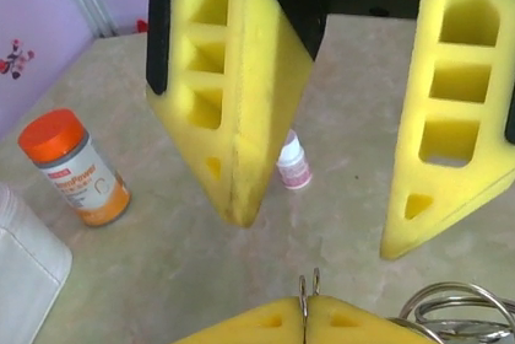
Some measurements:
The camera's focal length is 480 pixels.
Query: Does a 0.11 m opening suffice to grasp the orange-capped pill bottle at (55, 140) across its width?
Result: Yes.
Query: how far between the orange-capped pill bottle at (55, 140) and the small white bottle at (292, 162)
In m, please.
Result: The distance is about 0.199 m.
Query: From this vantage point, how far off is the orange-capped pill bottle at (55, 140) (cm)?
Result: The camera is 40.1 cm from the orange-capped pill bottle at (55, 140).
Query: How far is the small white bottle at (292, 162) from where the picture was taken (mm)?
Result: Around 418 mm.
